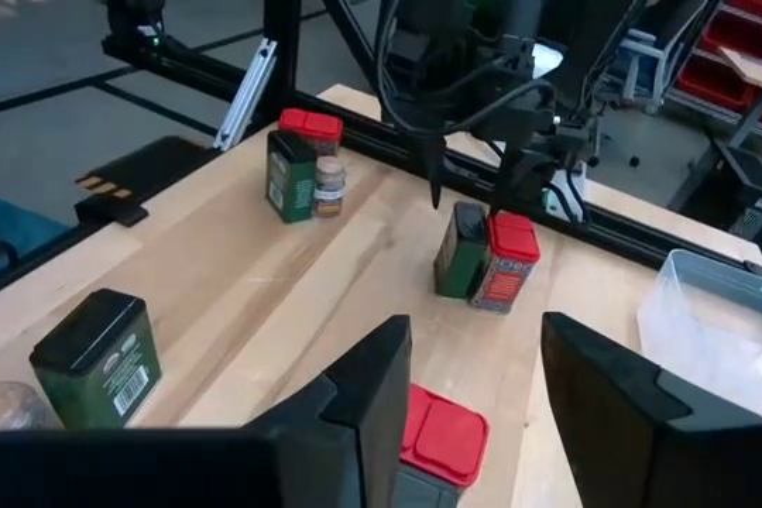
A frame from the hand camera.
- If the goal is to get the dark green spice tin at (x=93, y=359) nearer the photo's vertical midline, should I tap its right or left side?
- left
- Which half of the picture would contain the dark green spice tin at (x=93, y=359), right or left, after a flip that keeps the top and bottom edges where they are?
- right
